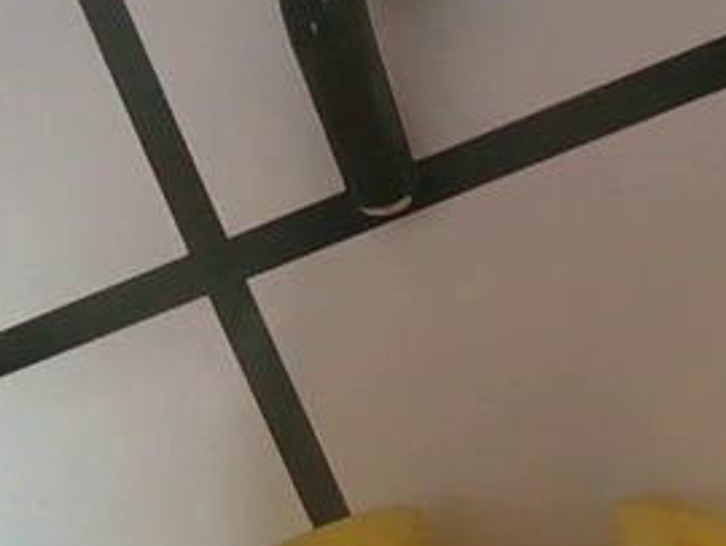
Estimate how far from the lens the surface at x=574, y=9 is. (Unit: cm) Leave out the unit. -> 8.4
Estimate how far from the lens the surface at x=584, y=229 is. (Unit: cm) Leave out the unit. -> 8.8
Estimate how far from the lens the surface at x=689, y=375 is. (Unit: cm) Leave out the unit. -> 8.9
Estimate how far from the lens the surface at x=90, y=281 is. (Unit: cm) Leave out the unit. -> 10.1
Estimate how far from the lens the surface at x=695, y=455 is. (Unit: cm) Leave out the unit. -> 9.0
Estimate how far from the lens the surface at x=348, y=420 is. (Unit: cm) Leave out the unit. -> 9.8
